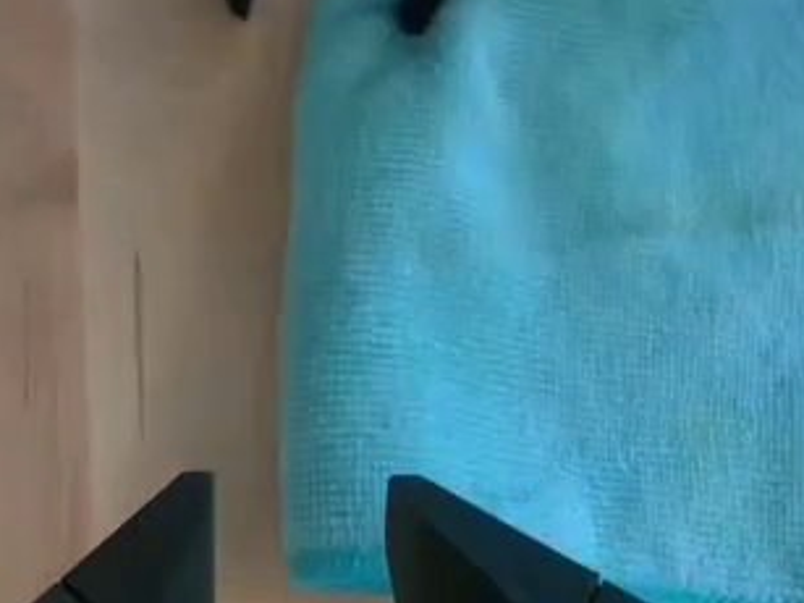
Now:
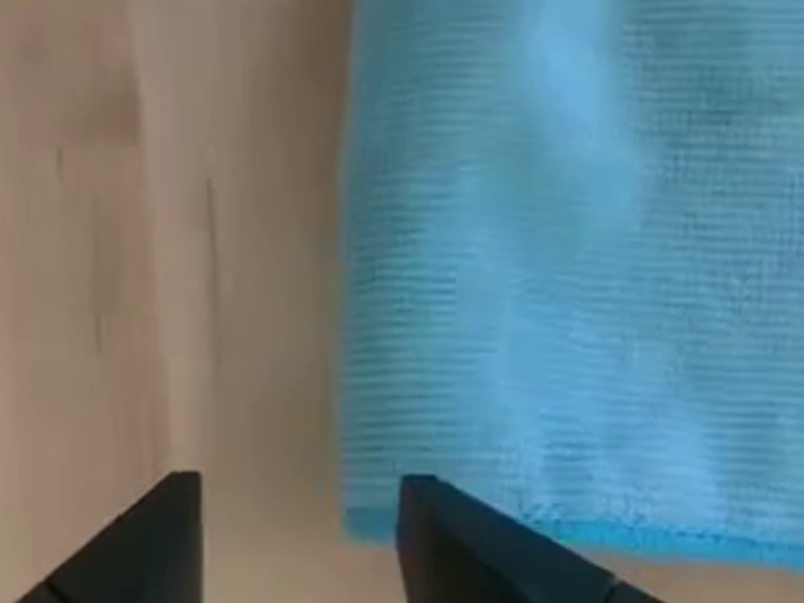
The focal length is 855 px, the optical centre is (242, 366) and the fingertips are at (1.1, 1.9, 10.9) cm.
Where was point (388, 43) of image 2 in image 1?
[330, 149]
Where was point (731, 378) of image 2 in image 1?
[602, 448]
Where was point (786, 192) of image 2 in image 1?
[643, 299]
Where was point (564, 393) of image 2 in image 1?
[477, 452]
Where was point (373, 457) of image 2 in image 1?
[323, 500]
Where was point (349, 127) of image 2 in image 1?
[290, 217]
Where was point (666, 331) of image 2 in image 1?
[552, 405]
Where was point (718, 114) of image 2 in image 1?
[592, 232]
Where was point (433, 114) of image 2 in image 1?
[374, 208]
